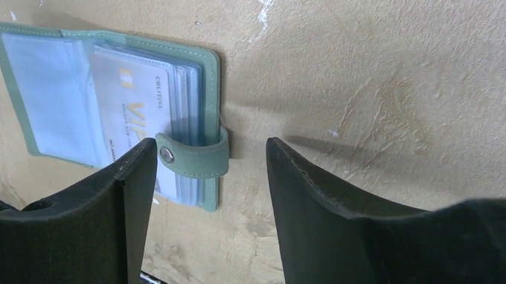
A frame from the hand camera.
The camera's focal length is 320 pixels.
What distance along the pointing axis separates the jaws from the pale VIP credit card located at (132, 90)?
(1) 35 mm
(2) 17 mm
(1) 35 mm
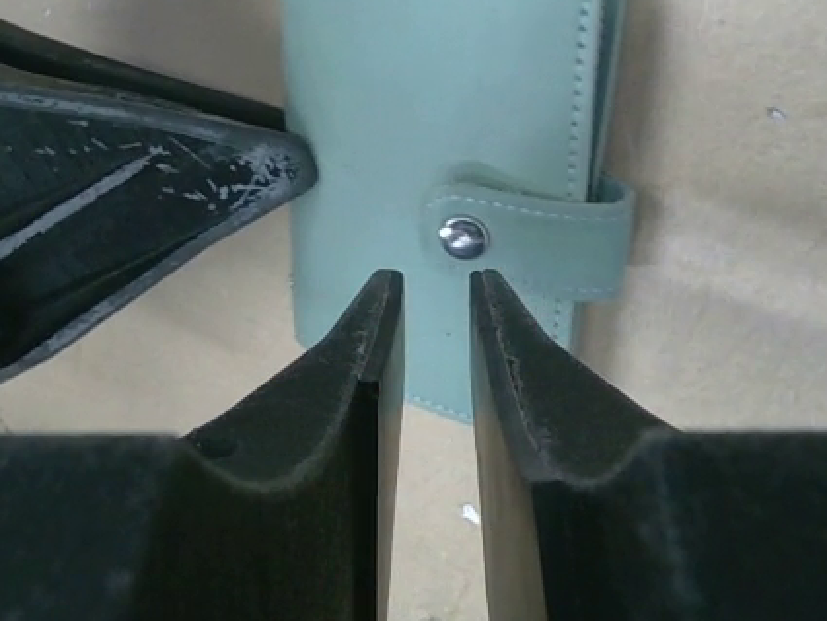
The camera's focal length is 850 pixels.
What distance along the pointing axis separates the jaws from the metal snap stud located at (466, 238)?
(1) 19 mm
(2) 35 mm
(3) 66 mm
(1) 19 mm
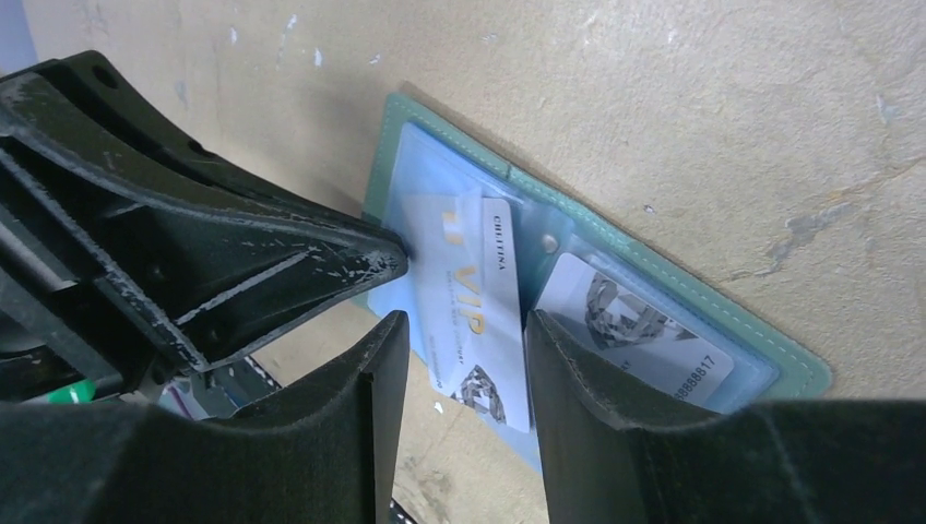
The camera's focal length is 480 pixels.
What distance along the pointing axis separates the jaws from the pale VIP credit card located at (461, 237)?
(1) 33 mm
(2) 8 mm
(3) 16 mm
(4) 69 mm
(1) 33 mm
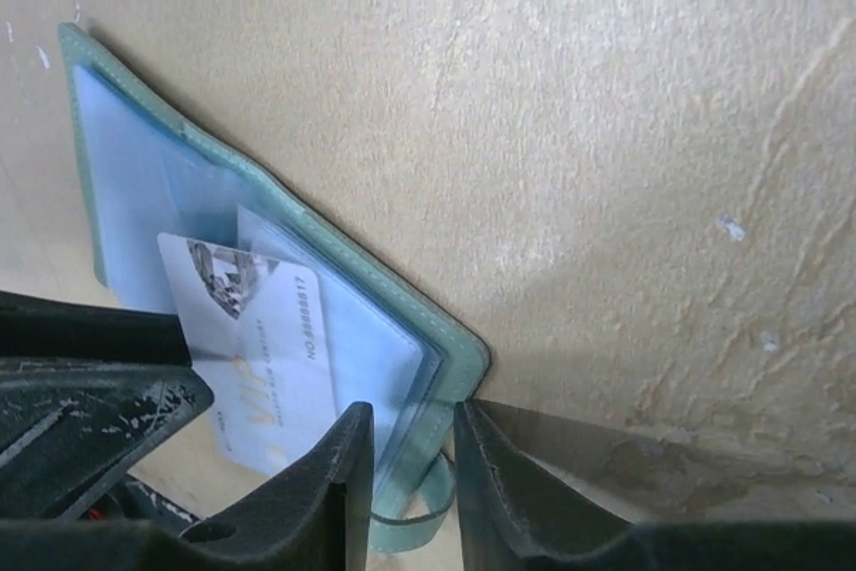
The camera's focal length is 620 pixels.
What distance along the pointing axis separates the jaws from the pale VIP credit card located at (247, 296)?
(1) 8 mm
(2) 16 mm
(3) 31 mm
(3) 31 mm
